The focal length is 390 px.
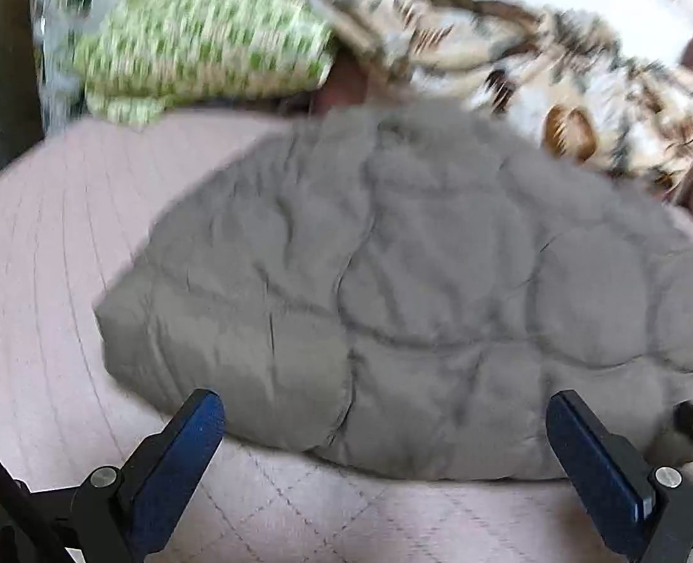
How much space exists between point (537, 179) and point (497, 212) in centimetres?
6.3

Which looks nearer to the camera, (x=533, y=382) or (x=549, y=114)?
(x=533, y=382)

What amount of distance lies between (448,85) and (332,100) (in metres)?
0.215

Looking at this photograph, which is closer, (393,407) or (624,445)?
(624,445)

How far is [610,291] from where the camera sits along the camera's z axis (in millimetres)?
193

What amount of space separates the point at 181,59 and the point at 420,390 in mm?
654

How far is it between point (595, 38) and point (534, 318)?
2.870ft

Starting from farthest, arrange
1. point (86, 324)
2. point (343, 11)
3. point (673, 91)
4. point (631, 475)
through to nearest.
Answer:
point (673, 91)
point (343, 11)
point (86, 324)
point (631, 475)

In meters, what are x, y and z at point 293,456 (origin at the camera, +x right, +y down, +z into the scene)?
(-0.032, 0.098, 0.205)

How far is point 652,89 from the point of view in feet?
2.057

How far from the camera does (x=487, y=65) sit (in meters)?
0.593

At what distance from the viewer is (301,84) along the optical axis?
0.583 m

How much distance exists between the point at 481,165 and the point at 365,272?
127 millimetres

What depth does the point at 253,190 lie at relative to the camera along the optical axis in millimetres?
244

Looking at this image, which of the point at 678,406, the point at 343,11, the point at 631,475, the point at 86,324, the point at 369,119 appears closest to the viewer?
the point at 631,475

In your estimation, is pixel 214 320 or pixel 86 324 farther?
pixel 86 324

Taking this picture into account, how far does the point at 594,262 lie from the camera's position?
20.3 cm

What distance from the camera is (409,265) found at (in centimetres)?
19.2

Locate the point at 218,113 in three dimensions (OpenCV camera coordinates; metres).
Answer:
(-0.243, -0.308, 0.652)

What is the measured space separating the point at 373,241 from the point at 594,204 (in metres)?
0.184

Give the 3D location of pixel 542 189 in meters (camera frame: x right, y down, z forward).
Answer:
(0.132, -0.063, 0.236)

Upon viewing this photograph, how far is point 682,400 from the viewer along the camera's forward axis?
166mm

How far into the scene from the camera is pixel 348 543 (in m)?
0.168
